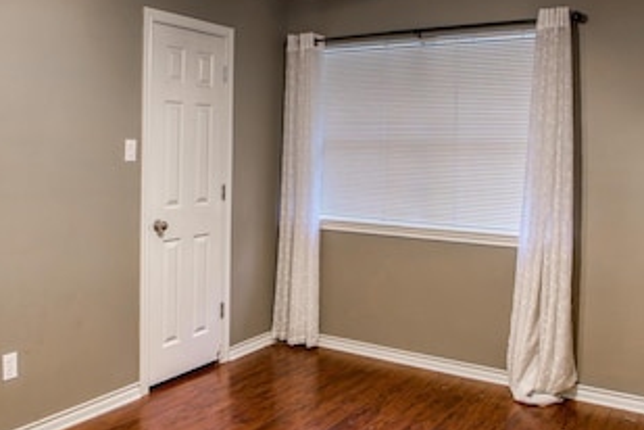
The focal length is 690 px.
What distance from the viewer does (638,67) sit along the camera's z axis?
352 cm

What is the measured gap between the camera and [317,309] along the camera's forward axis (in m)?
4.61

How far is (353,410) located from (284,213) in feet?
4.72

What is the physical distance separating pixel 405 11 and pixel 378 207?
4.08 feet

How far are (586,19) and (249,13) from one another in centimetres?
199

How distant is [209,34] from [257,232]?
52.7 inches

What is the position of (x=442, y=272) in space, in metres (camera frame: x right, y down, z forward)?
(0.73, 0.33, 4.19)

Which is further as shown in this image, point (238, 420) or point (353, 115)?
point (353, 115)

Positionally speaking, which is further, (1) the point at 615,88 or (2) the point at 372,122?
(2) the point at 372,122

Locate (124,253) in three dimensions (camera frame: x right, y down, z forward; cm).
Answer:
(-102, 19, 356)

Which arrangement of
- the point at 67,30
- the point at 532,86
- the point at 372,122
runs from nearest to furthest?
the point at 67,30 < the point at 532,86 < the point at 372,122

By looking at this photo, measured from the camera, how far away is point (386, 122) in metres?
4.32

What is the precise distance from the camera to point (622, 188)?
142 inches

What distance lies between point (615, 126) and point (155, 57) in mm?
2470

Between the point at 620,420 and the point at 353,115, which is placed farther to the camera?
the point at 353,115

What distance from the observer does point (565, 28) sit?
11.7ft

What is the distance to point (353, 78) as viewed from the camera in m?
4.41

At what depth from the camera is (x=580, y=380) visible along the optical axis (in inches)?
150

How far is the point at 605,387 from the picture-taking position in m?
3.76

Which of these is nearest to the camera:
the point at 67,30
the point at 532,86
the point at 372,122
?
the point at 67,30

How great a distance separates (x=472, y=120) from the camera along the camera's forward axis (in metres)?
4.01

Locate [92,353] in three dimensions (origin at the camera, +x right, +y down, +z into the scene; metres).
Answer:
(-1.13, 0.67, 3.45)

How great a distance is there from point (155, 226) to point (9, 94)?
1.09 m
